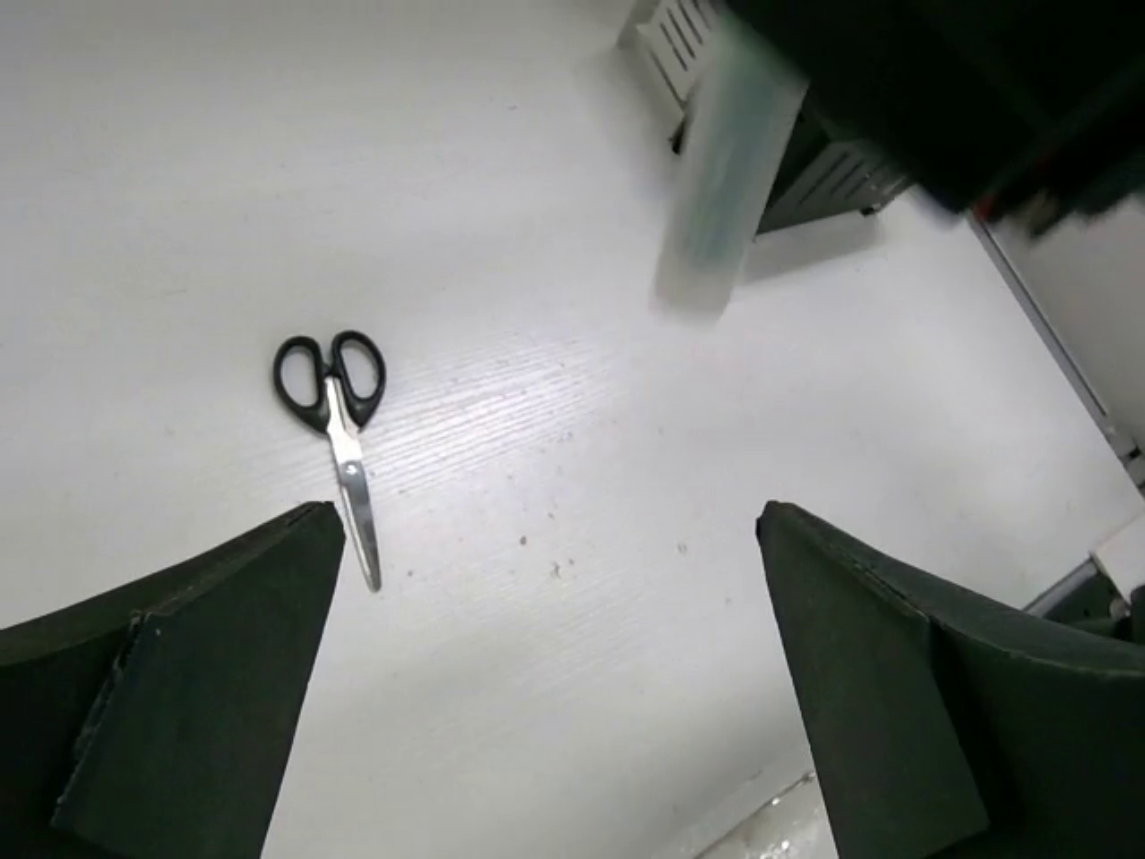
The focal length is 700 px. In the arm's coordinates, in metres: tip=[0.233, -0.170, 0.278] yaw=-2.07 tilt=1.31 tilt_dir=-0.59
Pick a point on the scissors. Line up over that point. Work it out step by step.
Scissors: at (340, 412)
Going straight down, the gripper lands at: (408, 653)
Gap right in the image ≈ -0.052 m
Gap up in the image ≈ 0.136 m
Image right, in the arm's axes = (cos(yaw), sin(yaw)) = (cos(-2.07), sin(-2.07)) = (-0.479, -0.878)
Image up, in the arm's axes = (-sin(yaw), cos(yaw)) = (0.878, -0.479)
Move = gap right * image right + gap up * image up = -0.052 * (-0.479, -0.878) + 0.136 * (0.878, -0.479) = (0.144, -0.019) m
New position = tip + move = (0.233, -0.170) + (0.144, -0.019) = (0.377, -0.189) m
Length of the move = sqrt(0.144^2 + (-0.019)^2) = 0.145 m
Lined up already (within 0.02 m)? 0.145 >= 0.02, so no
